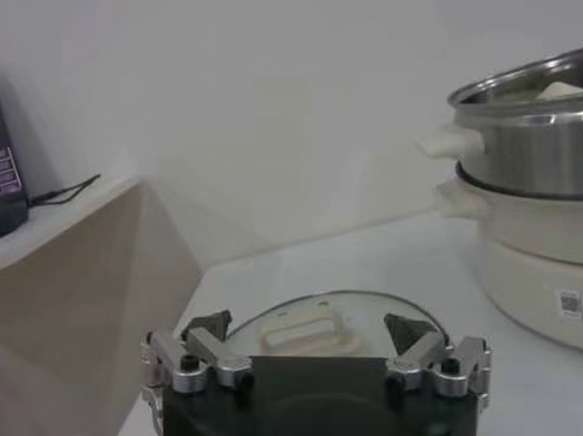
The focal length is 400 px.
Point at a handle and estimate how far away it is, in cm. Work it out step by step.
Pixel: (451, 142)
Endpoints: (416, 141), (483, 141)
Size in pixels = 483 - 416 = 67 px
Actual size ≈ 6.1 cm
Depth = focal length × actual size / size in pixels = 400 × 6.1 / 67 = 36.4 cm
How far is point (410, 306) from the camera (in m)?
0.458
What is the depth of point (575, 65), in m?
0.435
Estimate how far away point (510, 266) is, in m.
0.357
